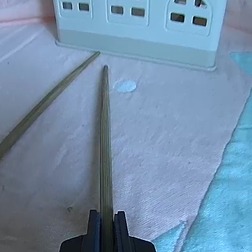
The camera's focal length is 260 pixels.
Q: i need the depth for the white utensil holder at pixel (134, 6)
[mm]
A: 243mm
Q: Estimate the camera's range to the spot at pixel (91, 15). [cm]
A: 26.5cm
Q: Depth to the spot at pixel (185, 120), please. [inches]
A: 7.9in
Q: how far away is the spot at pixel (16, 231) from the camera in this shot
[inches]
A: 5.0in
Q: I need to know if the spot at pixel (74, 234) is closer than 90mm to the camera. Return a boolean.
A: False
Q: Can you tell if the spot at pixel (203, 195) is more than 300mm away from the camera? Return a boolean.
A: False
